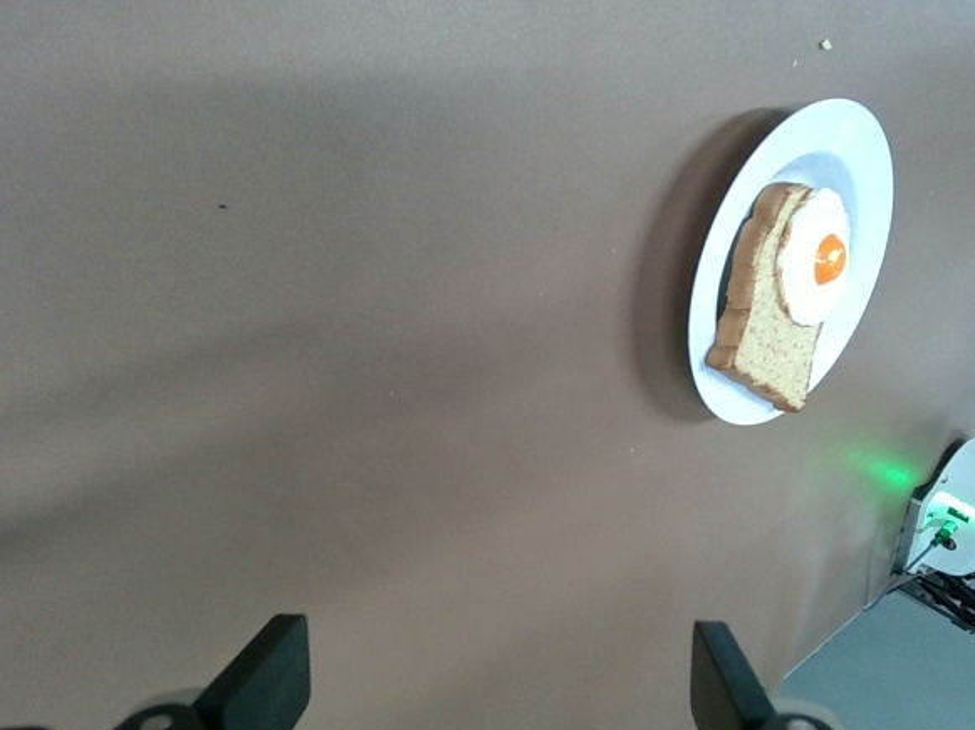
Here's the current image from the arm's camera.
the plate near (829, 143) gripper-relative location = right by 19 cm; up by 21 cm; forward by 26 cm
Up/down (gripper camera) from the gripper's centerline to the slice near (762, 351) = up
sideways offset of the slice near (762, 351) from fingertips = right by 15 cm
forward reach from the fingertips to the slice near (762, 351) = 27 cm
